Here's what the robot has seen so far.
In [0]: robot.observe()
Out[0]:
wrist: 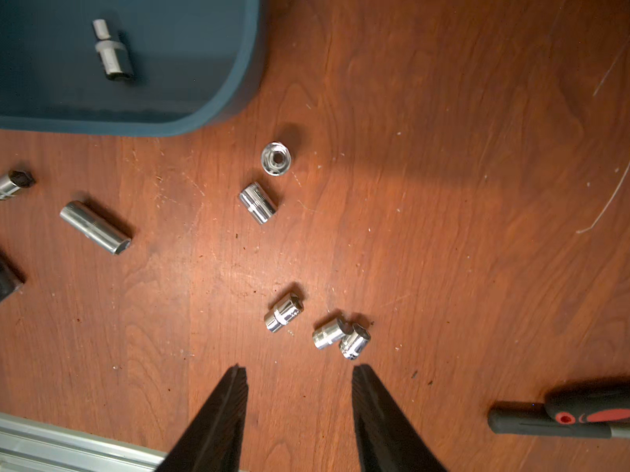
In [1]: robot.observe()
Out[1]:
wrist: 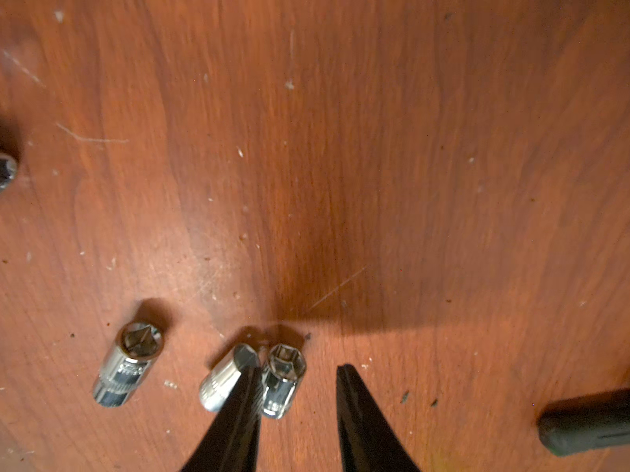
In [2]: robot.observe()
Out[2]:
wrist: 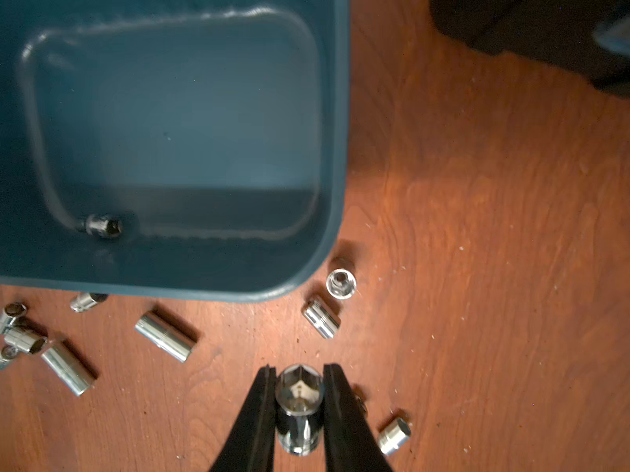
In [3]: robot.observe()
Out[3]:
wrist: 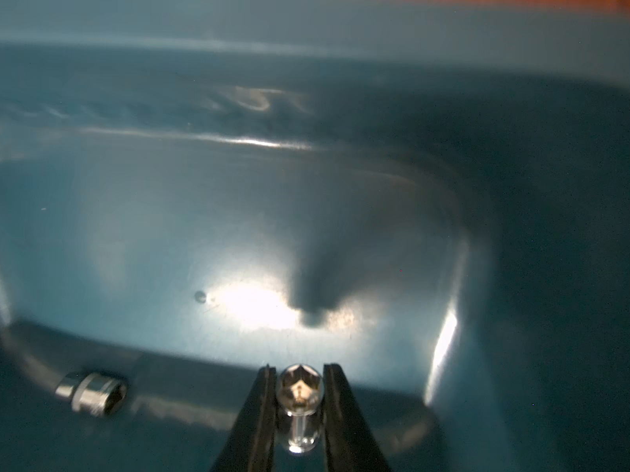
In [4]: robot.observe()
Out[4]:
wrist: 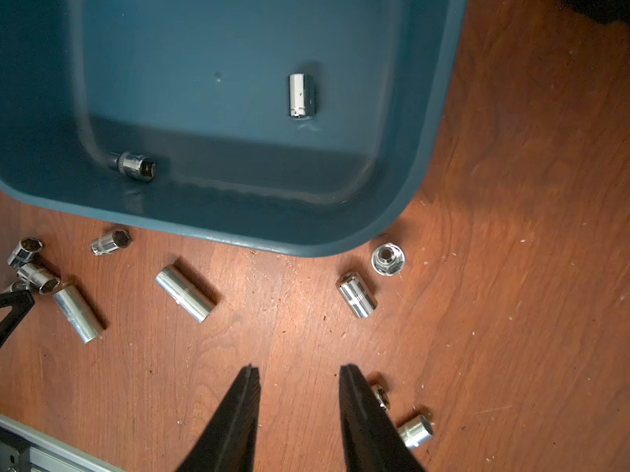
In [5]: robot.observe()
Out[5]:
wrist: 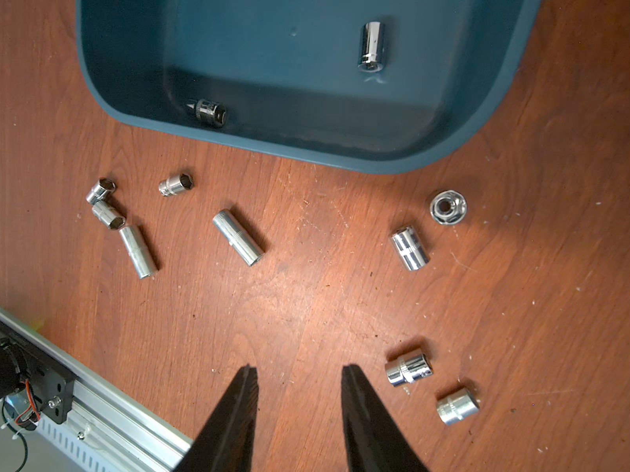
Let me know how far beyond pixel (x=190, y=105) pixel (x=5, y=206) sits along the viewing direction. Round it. About 10 centimetres.
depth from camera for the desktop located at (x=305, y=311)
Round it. About 22 centimetres.
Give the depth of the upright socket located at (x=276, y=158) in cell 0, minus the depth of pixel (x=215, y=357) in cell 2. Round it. -5 centimetres.
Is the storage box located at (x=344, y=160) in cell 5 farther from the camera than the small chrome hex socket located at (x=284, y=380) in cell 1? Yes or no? Yes.
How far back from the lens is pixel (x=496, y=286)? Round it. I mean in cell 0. About 20 centimetres.
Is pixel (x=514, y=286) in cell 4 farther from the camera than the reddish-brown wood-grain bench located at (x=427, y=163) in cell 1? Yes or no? Yes.
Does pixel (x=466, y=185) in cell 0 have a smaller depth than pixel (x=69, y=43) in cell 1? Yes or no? No.
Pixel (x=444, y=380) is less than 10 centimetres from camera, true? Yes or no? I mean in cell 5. No.
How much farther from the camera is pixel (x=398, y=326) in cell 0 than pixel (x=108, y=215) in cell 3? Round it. 11 centimetres.
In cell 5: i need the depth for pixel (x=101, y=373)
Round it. About 30 centimetres.
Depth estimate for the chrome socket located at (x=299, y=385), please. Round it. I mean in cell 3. About 8 centimetres.
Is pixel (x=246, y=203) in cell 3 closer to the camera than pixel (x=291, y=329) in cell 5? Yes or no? Yes.
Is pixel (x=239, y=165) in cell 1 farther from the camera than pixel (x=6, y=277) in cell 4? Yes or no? No.
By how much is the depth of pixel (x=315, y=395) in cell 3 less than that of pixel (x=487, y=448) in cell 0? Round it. 17 centimetres.
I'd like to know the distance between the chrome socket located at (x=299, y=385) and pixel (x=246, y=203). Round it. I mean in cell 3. About 6 centimetres.
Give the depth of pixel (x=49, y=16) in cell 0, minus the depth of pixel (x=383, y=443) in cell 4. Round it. 10 centimetres.
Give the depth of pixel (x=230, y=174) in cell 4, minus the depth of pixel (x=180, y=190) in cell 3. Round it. 8 centimetres.
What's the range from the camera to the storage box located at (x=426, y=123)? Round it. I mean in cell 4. About 10 centimetres.
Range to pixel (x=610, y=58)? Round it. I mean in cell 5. About 15 centimetres.
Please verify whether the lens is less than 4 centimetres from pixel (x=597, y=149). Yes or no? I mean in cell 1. No.
